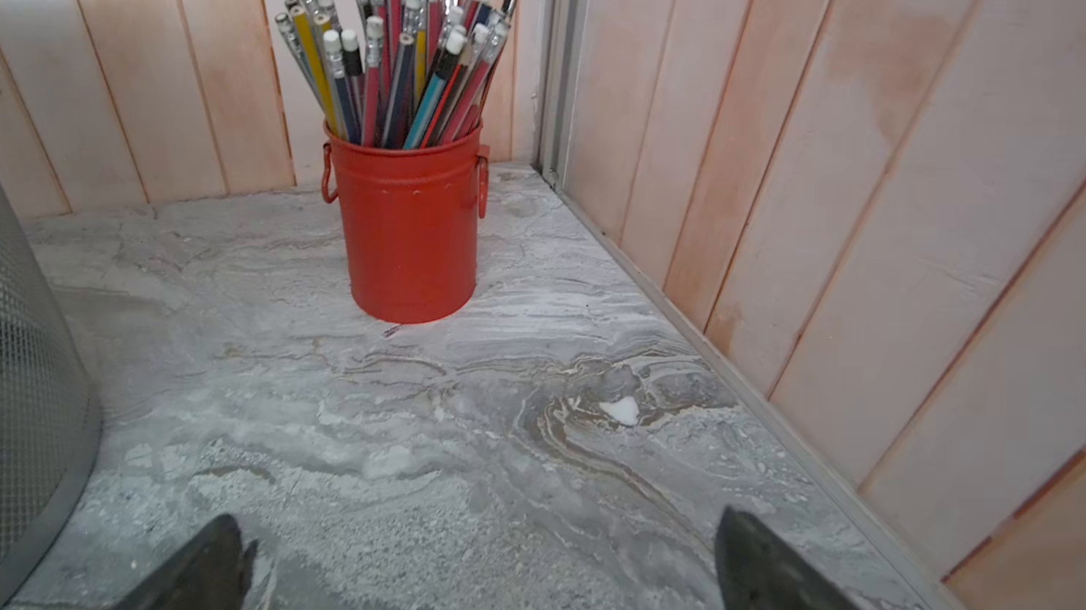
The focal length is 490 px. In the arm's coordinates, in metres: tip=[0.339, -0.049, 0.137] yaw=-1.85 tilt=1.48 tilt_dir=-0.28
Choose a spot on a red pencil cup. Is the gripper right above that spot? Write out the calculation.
Red pencil cup: at (415, 194)
Going straight down, the gripper lands: below the image
Error right in the image ~ -0.043 m
Error up in the image ~ 0.206 m
Image right, in the arm's axes = (cos(yaw), sin(yaw)) = (cos(-1.85), sin(-1.85)) = (-0.276, -0.961)
Image up, in the arm's axes = (-sin(yaw), cos(yaw)) = (0.961, -0.276)
Move = error right * image right + error up * image up = -0.043 * (-0.276, -0.961) + 0.206 * (0.961, -0.276) = (0.210, -0.016) m
New position = tip + move = (0.339, -0.049) + (0.210, -0.016) = (0.549, -0.065) m
Length of the move = sqrt(0.210**2 + (-0.016)**2) = 0.211 m
Lined up (within 0.02 m)? 0.211 >= 0.02, so no
